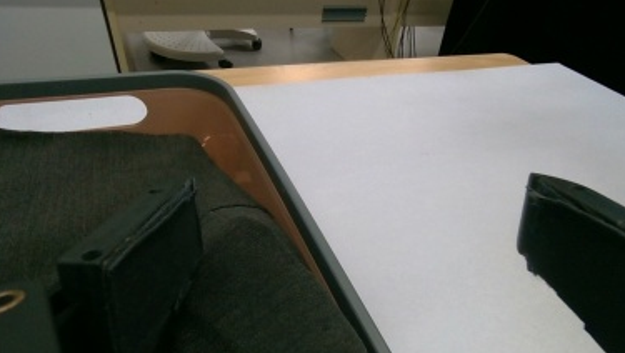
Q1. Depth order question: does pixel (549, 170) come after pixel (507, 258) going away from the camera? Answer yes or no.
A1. yes

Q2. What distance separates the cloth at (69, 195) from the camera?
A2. 7 inches

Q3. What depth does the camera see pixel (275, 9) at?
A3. 56 inches

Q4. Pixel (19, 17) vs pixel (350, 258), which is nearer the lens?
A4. pixel (350, 258)

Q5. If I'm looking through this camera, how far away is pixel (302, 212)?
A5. 6 inches

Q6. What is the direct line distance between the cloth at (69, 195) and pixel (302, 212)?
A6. 4 inches

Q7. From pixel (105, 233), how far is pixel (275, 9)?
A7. 60 inches

